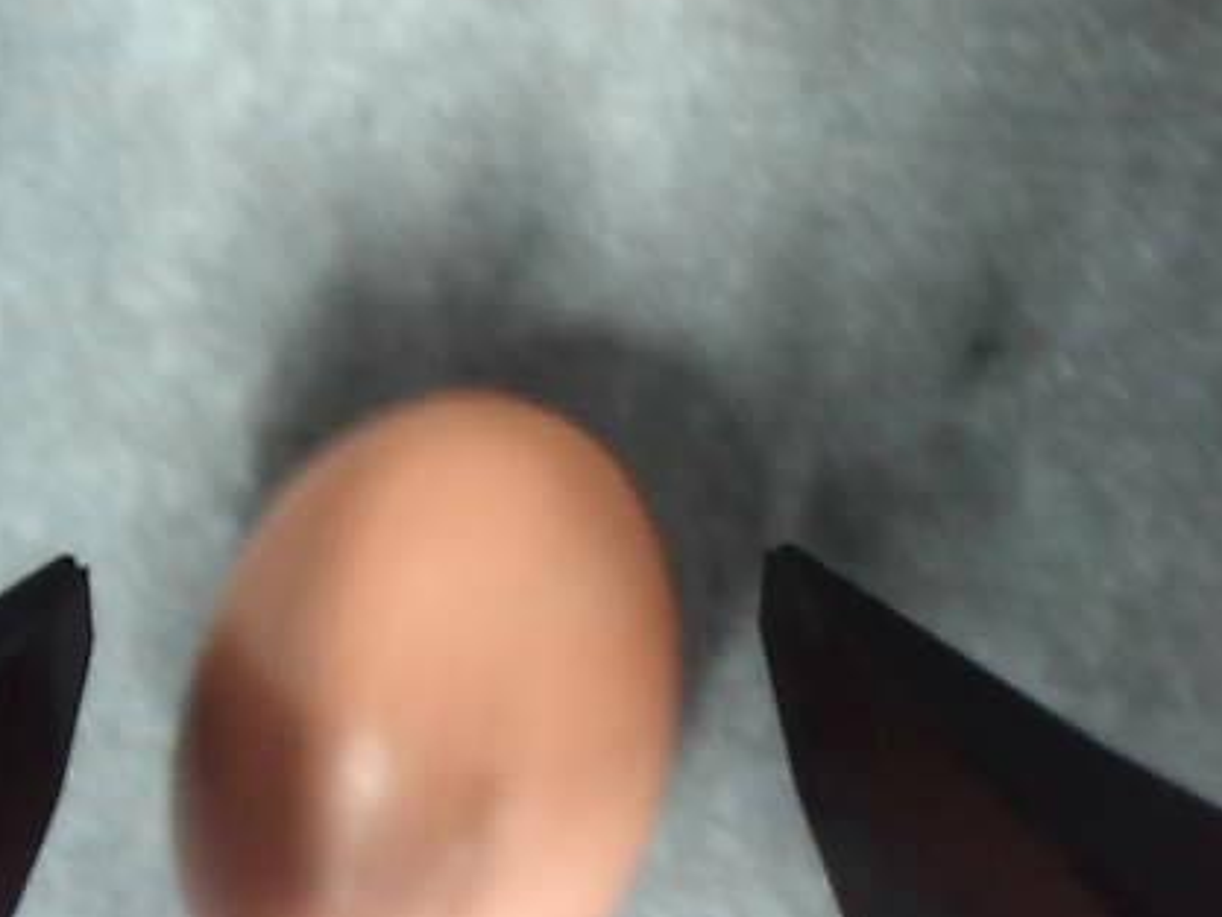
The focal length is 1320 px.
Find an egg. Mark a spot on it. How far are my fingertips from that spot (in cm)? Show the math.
Where the fingertips would meet: at (435, 594), depth ≈ 12.3 cm
Egg: at (438, 689), depth ≈ 10.7 cm
Forward = object depth - fingertip depth = 10.7 - 12.3 = -1.6 cm
Right of the fingertips ≈ 0.0 cm
Down from the fingertips ≈ 0.4 cm
Distance = sqrt(forward^2 + right^2 + down^2) = sqrt((-1.6)^2 + 0.0^2 + 0.4^2) = 1.6 cm
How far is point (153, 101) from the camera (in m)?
0.155
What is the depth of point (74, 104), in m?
0.157
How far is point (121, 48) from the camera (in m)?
0.157
